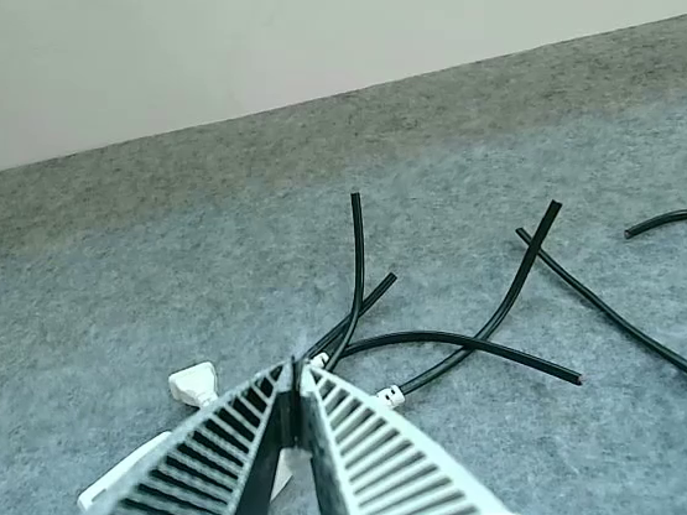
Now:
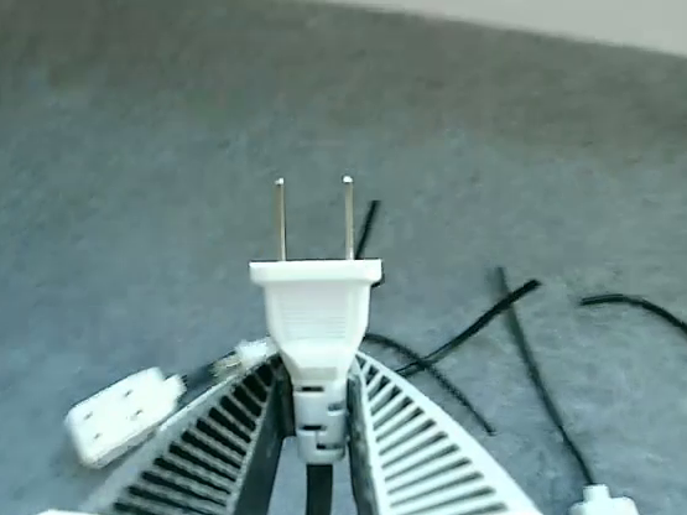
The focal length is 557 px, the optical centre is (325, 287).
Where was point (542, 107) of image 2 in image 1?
[512, 99]
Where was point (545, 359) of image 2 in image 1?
[618, 299]
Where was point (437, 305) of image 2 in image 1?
[469, 287]
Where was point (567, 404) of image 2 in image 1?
[667, 335]
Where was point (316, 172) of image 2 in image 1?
[307, 219]
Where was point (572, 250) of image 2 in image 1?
[597, 194]
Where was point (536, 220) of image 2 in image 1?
[546, 183]
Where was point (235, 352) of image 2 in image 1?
hidden
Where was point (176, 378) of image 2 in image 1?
hidden
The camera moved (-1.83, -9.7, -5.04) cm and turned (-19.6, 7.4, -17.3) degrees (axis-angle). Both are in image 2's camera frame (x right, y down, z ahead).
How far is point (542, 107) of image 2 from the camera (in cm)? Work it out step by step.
In image 1: (512, 99)
Lens distortion: small
Corrected for the turn = (512, 99) rotated by (19.6, -7.4, 17.3) degrees = (544, -65)
Disparity in y = -65 - 107 = -172 px
Pixels from centre = -65 - 287 = -352 px
Depth = (focal length · move down - pixels from centre · move ahead) / disparity = (557 · (-9.7) - (-352) · (-5.04)) / (-172) = (-5402.9 - 1774.08) / (-172) = -7176.98 / (-172) = 41.7 cm
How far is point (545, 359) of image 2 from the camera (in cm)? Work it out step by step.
In image 1: (618, 299)
Lens distortion: small
Corrected for the turn = (618, 299) rotated by (19.6, -7.4, 17.3) degrees = (550, 186)
Disparity in y = 186 - 359 = -173 px
Pixels from centre = 186 - 287 = -101 px
Depth = (focal length · move down - pixels from centre · move ahead) / disparity = (557 · (-9.7) - (-101) · (-5.04)) / (-173) = (-5402.9 - 509.04) / (-173) = -5911.94 / (-173) = 34.2 cm
